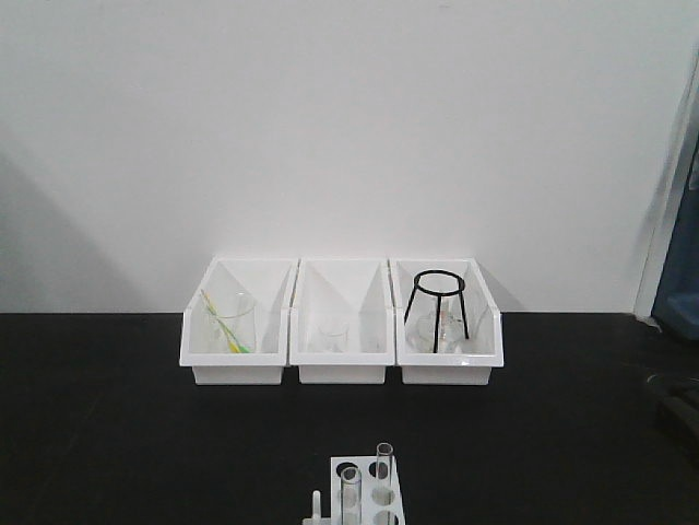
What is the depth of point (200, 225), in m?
0.940
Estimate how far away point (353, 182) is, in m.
0.913
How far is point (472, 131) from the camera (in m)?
0.876
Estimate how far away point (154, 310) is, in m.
1.013
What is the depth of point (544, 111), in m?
0.871
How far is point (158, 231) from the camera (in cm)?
94.8
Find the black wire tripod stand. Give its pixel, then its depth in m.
(457, 292), 0.972 m
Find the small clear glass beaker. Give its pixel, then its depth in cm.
(334, 331), 93.2 cm
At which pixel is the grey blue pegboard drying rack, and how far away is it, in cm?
(677, 306), 94.1 cm
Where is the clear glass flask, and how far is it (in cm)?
(450, 319), 87.7 cm
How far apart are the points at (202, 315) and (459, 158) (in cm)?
48.6
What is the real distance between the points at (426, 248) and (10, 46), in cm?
73.3
